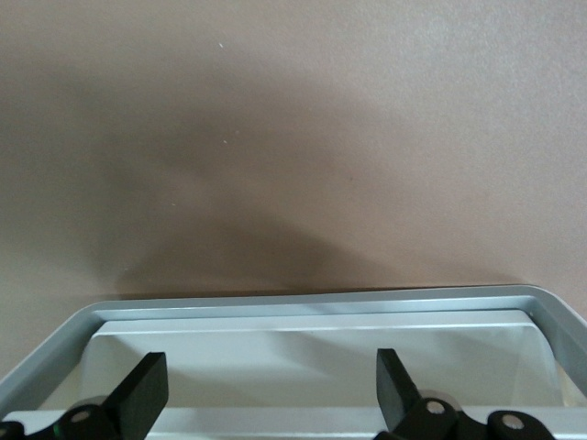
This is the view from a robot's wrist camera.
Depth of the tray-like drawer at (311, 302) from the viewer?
That's 0.211 m.
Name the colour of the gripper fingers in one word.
Black
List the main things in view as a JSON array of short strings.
["beige surface", "white tray-like container with a grey rim", "left gripper finger", "right gripper finger"]
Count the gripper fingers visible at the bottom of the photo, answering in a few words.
Two gripper fingers
